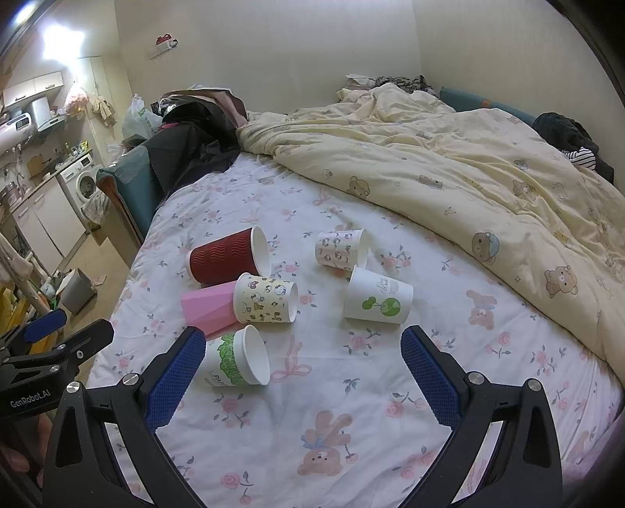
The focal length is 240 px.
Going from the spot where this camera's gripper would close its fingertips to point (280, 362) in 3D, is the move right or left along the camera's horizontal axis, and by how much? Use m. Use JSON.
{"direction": "left", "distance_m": 0.029}

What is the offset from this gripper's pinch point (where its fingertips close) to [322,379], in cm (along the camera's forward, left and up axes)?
(12.5, -2.2, -10.2)

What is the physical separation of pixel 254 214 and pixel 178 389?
48.6cm

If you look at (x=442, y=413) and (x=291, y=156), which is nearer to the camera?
(x=442, y=413)

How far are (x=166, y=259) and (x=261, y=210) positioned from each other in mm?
241

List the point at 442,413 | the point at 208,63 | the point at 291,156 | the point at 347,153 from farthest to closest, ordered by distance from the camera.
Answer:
the point at 208,63 → the point at 291,156 → the point at 347,153 → the point at 442,413

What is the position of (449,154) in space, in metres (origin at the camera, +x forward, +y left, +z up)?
(0.535, -0.410, 0.294)

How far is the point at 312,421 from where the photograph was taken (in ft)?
0.713

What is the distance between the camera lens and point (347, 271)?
38.1 cm

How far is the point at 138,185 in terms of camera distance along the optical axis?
513mm

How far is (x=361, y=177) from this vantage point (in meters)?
0.476

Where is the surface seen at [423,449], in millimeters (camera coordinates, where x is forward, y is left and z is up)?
(164, -123, -194)

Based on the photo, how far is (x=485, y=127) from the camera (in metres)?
0.517

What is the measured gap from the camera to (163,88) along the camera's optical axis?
1.147 metres

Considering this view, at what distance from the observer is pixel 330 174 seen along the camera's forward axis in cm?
53.6

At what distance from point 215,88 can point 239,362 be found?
1348 millimetres

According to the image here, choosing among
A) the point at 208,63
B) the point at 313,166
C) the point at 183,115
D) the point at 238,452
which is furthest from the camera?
the point at 208,63

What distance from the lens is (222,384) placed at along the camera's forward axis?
0.764 ft

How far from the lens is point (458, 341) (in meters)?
0.245

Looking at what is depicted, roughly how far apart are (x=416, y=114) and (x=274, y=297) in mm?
971

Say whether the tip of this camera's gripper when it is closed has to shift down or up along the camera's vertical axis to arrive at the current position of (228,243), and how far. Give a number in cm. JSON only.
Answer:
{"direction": "up", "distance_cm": 6.2}

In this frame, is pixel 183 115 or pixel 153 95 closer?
pixel 183 115

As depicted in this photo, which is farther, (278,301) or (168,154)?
(168,154)

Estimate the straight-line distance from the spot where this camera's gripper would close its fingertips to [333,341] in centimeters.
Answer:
17.8

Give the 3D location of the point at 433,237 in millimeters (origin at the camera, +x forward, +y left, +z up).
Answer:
(382, -232, 40)

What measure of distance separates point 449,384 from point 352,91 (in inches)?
54.69

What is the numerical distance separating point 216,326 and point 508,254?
44.0 cm
